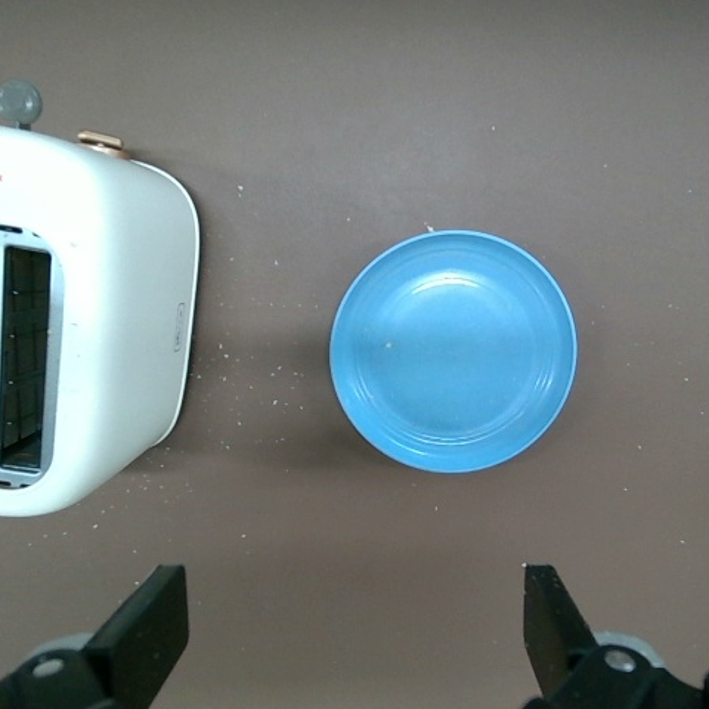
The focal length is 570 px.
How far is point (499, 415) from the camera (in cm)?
48.9
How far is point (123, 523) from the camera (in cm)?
50.9
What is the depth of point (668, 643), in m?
0.55
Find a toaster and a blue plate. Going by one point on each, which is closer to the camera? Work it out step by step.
Toaster: at (79, 232), depth ~ 30.3 cm
Blue plate: at (452, 343), depth ~ 47.9 cm
Compare the depths: 30.3 < 47.9
Closer: toaster
